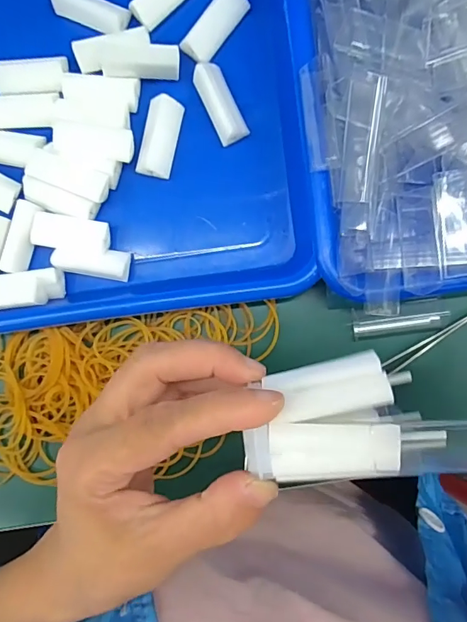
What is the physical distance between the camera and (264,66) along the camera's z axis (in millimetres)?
295

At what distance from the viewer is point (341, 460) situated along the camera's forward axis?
0.160 m

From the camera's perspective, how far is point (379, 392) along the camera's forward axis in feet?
0.534

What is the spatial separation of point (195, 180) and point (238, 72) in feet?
0.243

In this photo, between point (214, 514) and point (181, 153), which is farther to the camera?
point (181, 153)

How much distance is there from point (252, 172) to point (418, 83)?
102mm

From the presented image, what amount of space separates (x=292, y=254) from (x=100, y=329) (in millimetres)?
130

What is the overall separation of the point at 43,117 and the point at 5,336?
140mm

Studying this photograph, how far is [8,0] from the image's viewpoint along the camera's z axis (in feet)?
1.079

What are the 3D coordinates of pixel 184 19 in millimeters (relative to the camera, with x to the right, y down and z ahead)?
(-31, -183, 298)

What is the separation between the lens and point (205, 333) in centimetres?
28.9

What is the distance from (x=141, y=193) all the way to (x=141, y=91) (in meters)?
0.063

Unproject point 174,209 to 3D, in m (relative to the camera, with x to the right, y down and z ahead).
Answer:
(-0.038, -0.064, 0.290)

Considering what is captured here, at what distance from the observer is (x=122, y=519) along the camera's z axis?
17.5 centimetres

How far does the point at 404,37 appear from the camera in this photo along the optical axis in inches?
9.17

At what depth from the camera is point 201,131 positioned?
29.0cm

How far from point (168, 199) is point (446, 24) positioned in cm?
16.9

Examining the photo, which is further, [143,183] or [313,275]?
[143,183]

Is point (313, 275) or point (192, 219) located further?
point (192, 219)

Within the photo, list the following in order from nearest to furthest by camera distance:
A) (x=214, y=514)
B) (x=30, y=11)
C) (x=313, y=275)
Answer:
(x=214, y=514) → (x=313, y=275) → (x=30, y=11)

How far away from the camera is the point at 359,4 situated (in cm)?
24.6

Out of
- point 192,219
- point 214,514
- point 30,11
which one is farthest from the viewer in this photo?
point 30,11

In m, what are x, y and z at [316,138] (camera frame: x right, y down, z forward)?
(0.045, -0.094, 0.254)
